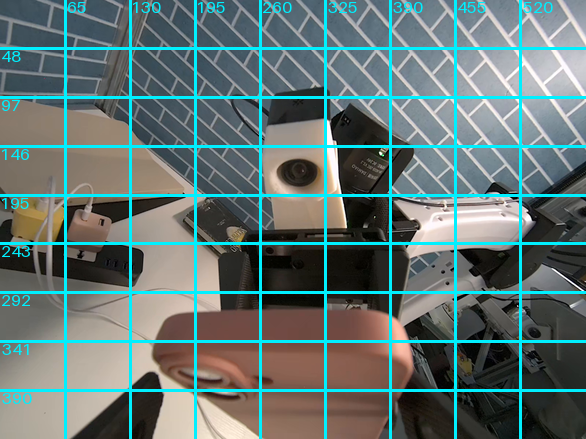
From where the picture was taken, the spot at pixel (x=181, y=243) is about 48.3 centimetres away.
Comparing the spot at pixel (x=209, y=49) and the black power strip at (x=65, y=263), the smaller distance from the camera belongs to the black power strip at (x=65, y=263).
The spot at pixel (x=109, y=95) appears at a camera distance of 63.1 centimetres.
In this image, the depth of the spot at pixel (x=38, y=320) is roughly 25.7 centimetres.
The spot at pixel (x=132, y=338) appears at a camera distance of 30.8 centimetres.
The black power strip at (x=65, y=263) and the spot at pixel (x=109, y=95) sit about 52.5 centimetres from each other.
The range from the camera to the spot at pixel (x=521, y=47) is 54.7 centimetres.
